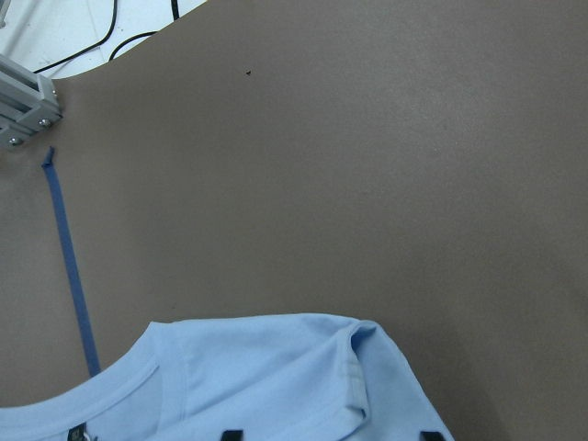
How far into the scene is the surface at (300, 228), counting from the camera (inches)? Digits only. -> 10.8
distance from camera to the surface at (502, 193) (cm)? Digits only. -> 24.2
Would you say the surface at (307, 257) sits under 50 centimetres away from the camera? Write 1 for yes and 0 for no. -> 1
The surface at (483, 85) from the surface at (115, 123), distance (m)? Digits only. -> 0.272
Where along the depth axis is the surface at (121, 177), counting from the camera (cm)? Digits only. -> 32.9
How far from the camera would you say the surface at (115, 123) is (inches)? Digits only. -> 13.4
